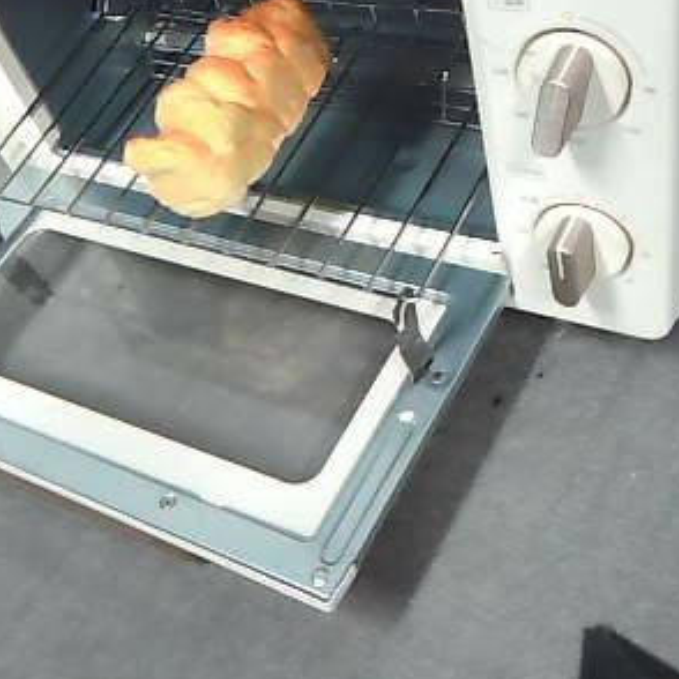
Operator: Check whether the width of the bread at (227, 100) is under 70 millimeters.
Robot: yes
Operator: What would a ruler say the bread at (227, 100) is, lengthwise?
Robot: 107 millimeters
